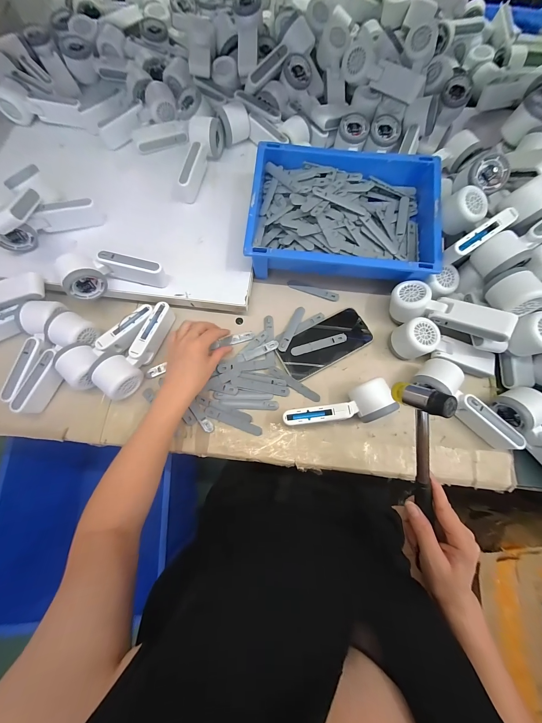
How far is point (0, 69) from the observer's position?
0.51 m

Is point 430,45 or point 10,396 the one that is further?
point 430,45

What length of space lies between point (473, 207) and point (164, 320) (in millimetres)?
517

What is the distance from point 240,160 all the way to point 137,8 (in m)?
0.47

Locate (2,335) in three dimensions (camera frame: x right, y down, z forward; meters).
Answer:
(-0.455, -0.044, 0.438)

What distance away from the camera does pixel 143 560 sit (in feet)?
2.11

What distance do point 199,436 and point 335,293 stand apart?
0.34 metres

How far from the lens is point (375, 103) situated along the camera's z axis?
0.52m

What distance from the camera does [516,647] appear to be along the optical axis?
52.7 cm

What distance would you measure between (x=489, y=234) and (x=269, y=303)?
1.143ft

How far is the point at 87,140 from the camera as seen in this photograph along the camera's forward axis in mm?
538

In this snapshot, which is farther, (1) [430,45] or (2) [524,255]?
(1) [430,45]

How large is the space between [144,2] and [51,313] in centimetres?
76.9

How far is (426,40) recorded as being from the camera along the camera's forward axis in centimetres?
50.5

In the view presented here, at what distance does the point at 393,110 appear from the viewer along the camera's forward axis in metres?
0.51

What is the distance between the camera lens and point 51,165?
518mm

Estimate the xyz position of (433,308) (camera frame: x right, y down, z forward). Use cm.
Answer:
(25.6, -8.4, 40.7)

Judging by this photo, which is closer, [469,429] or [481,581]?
[469,429]

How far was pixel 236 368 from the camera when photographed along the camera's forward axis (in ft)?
1.40

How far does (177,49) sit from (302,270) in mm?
616

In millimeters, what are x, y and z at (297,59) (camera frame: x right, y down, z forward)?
(50, -579, 496)
